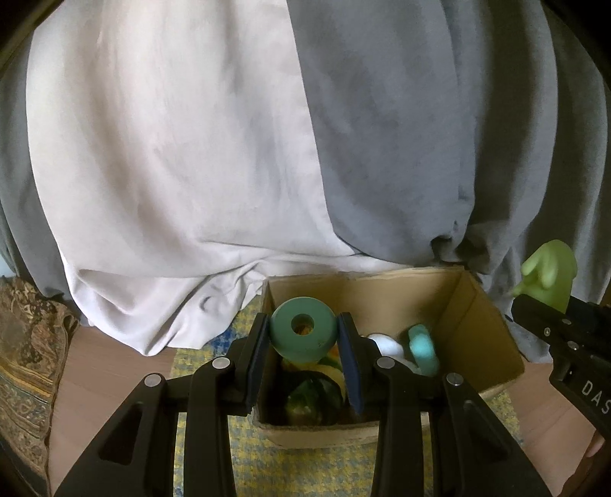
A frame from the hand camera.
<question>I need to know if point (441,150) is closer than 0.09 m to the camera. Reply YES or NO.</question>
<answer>NO</answer>
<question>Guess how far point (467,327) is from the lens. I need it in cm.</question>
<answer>About 22.1 cm</answer>
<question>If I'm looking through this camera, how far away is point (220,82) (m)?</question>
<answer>About 0.163 m</answer>
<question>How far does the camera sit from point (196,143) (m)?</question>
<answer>About 0.202 m</answer>
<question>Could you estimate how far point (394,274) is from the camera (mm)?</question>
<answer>About 238 mm</answer>
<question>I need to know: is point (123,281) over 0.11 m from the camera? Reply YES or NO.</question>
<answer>YES</answer>
